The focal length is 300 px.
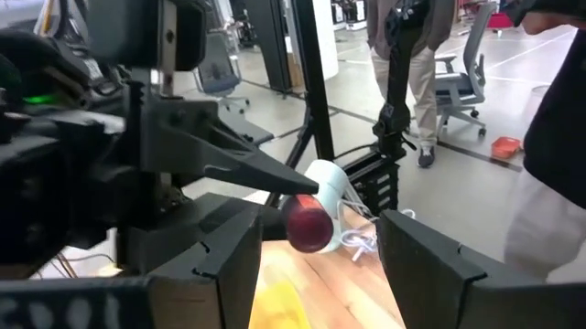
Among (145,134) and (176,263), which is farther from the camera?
(145,134)

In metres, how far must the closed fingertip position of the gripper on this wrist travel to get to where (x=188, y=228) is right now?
0.071

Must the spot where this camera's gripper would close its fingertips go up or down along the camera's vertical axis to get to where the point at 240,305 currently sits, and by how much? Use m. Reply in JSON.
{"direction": "down", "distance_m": 0.018}

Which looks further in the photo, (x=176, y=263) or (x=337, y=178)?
(x=337, y=178)

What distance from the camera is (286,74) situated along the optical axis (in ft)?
13.410

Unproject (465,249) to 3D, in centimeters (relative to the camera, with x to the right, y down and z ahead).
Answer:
(4.2, 2.0, 7.3)

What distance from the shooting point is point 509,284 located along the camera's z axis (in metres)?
0.056

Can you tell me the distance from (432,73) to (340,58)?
3597 millimetres

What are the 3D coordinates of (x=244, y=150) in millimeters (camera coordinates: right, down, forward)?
(-27, -9, 153)

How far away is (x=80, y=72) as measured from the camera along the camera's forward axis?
7.74 inches

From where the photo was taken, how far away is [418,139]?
2.416 meters

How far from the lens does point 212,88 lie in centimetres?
387.7

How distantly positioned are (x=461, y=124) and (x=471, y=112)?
5.42 inches

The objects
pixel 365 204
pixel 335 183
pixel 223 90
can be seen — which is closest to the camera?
pixel 335 183

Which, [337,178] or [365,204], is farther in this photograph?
[365,204]

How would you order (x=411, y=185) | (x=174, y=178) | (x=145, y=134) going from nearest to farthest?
(x=145, y=134)
(x=174, y=178)
(x=411, y=185)

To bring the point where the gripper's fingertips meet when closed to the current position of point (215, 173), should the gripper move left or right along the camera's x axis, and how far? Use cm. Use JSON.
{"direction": "left", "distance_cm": 4.6}

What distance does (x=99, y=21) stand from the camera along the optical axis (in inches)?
4.40

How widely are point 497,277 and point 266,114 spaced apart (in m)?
3.864

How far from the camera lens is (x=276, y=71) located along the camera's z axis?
408.6 cm

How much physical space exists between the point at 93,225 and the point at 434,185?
2217 millimetres

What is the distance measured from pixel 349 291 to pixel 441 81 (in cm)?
231.5

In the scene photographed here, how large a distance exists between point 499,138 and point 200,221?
2.720m

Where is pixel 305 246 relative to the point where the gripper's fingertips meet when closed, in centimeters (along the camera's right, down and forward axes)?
(-0.6, 1.3, 0.9)

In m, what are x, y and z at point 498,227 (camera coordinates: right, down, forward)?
(1.154, 0.341, 1.670)

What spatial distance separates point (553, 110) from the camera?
0.613m

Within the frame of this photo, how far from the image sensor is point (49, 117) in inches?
5.04
